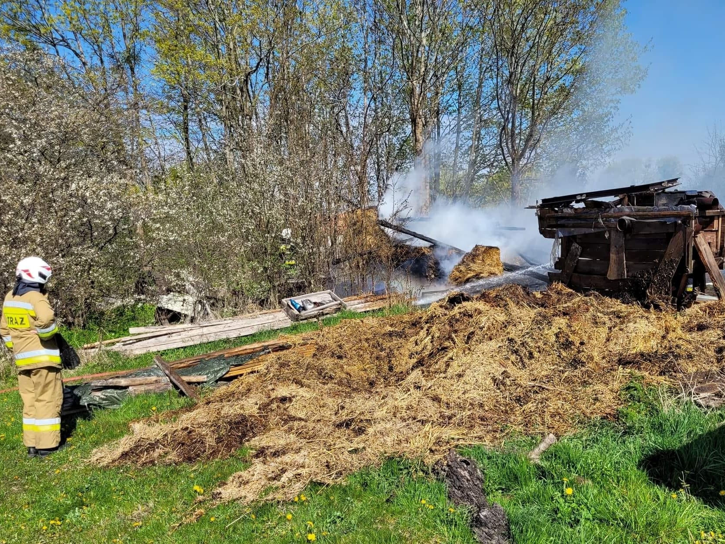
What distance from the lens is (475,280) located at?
41.7ft

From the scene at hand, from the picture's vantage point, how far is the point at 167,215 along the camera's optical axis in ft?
41.9

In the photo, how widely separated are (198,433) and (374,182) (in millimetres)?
9147

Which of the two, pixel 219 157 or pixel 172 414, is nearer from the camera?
pixel 172 414

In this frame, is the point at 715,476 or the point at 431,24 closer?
the point at 715,476

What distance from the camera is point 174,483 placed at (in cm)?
443

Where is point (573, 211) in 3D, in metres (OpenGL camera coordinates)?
(3.66, 1.05, -7.93)

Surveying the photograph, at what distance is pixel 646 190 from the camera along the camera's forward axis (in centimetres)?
731

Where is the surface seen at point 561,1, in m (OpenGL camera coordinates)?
(8.12, 11.02, -18.67)

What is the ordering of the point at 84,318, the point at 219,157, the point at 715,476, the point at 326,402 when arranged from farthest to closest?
1. the point at 219,157
2. the point at 84,318
3. the point at 326,402
4. the point at 715,476

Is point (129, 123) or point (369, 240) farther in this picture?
point (129, 123)

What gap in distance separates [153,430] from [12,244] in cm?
695

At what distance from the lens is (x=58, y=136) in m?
12.7

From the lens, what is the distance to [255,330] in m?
9.75

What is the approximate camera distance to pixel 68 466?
5.15 meters

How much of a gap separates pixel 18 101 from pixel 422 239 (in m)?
11.2

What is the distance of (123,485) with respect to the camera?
179 inches

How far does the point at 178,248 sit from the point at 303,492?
9.58 metres

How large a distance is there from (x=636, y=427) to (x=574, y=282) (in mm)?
4584

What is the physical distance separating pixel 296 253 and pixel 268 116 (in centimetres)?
416

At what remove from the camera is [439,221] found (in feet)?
59.0

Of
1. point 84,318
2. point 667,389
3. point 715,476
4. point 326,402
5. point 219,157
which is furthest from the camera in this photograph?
point 219,157

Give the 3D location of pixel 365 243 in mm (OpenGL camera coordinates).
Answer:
(91, 739, -12051)
